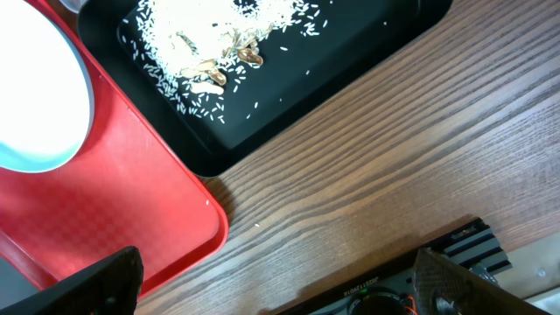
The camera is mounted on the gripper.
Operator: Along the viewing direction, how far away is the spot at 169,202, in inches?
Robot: 13.3 inches.
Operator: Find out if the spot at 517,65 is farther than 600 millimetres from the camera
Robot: No.
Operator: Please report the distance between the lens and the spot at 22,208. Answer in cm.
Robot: 36.4 centimetres.
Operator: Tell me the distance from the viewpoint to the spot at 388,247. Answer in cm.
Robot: 33.5 centimetres.
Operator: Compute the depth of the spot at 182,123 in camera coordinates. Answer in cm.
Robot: 30.3 centimetres.
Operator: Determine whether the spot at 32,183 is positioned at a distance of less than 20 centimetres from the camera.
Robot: No.
